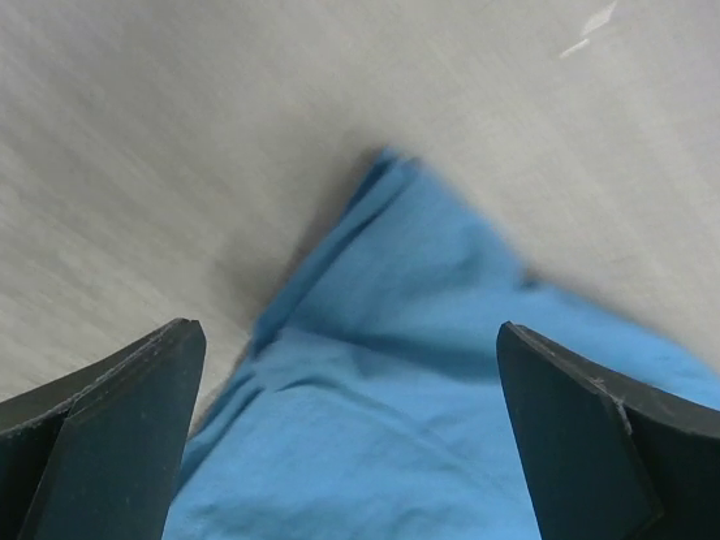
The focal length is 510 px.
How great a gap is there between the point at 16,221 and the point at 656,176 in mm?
297

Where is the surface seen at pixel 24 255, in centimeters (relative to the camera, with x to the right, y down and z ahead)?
(-12.2, -0.5, 18.4)

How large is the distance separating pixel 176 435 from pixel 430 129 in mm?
161

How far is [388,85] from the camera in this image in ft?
0.702

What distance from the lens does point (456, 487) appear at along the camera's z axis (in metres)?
0.255

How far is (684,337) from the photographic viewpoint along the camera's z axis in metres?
0.302

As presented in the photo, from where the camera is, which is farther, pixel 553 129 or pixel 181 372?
pixel 553 129

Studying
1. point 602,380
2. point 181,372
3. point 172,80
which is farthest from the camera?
point 172,80

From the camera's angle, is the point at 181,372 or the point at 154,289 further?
the point at 154,289

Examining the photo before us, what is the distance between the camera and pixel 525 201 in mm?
248

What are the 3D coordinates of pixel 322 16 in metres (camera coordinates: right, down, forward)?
(-0.015, -0.100, 0.200)

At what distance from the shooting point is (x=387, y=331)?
0.748ft

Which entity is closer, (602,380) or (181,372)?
(602,380)

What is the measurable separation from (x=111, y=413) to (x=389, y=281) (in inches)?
5.75

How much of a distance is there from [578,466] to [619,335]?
20.4cm

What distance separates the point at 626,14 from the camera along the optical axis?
244 mm

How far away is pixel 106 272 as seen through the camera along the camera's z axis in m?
0.194

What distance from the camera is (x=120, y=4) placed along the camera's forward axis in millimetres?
178

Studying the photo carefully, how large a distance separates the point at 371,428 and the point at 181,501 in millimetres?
87

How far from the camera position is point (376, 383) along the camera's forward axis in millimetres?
233

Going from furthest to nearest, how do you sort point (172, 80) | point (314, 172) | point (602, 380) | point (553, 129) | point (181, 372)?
point (553, 129)
point (314, 172)
point (172, 80)
point (181, 372)
point (602, 380)

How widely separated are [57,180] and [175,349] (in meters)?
0.100

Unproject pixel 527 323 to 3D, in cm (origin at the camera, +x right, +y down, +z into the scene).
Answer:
(8.4, 2.7, 25.6)
